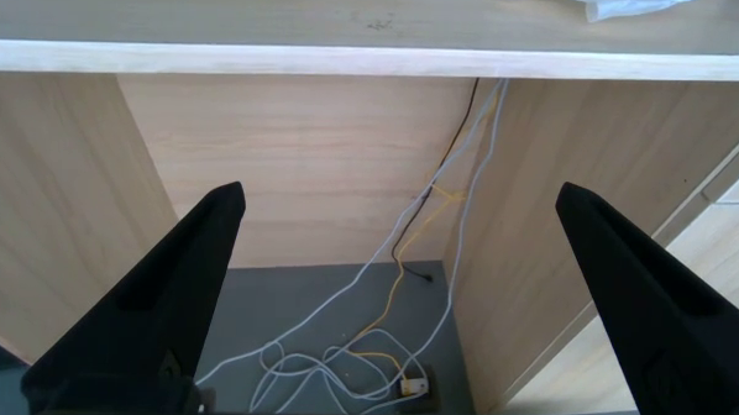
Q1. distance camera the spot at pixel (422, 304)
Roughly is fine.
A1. About 1145 millimetres

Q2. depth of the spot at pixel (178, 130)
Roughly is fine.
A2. About 837 millimetres

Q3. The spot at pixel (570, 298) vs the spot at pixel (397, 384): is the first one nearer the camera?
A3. Yes

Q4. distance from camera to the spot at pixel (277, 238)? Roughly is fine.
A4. About 1109 millimetres

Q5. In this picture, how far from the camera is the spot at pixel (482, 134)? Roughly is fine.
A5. About 872 millimetres

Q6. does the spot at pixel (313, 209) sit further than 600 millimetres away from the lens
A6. Yes

